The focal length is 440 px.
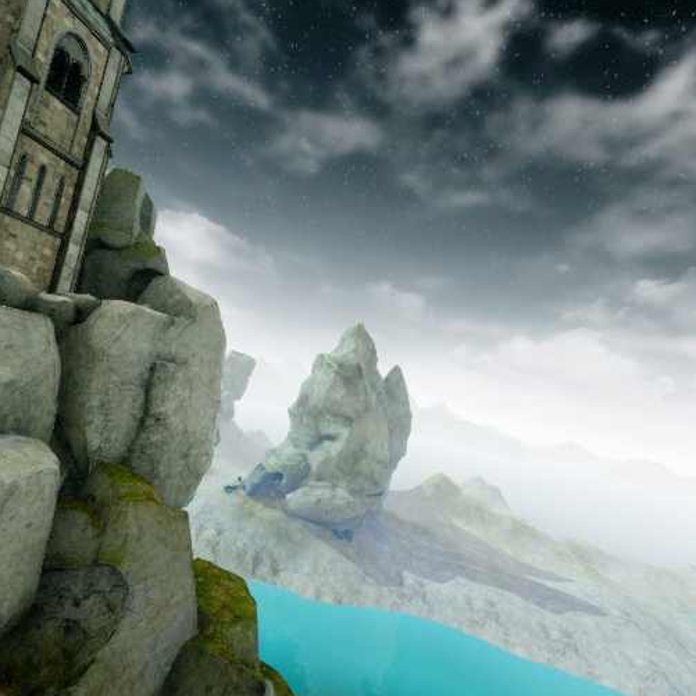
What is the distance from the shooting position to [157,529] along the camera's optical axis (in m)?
15.9

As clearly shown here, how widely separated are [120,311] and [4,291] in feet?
13.2

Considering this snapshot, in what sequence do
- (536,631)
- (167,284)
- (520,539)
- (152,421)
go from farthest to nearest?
(520,539) > (536,631) > (167,284) > (152,421)

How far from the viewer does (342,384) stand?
221ft

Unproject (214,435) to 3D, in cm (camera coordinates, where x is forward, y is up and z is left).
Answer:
(2317, -470, 722)

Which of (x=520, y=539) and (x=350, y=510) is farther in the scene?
(x=520, y=539)

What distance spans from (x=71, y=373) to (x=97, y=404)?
1.65 m

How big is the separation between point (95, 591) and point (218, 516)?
135ft

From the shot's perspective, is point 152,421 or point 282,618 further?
point 282,618

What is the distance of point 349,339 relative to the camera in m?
72.2

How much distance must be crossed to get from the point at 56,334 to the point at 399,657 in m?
42.2

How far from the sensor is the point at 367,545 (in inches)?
2191

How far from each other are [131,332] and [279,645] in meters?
35.3

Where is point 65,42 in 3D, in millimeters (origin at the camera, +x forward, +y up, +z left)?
(18543, 13367, 12401)

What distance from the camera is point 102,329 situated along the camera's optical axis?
16919 mm

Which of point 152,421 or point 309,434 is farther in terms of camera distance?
point 309,434

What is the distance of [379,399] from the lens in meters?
71.5

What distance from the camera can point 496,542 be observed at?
7539 centimetres

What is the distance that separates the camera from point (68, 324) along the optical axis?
1763 cm

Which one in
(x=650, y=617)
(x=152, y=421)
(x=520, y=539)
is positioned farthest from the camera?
(x=520, y=539)

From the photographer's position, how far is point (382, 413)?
235ft

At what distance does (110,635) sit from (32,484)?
5812mm

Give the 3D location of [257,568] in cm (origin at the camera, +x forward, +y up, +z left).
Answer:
(4843, -2459, 1022)
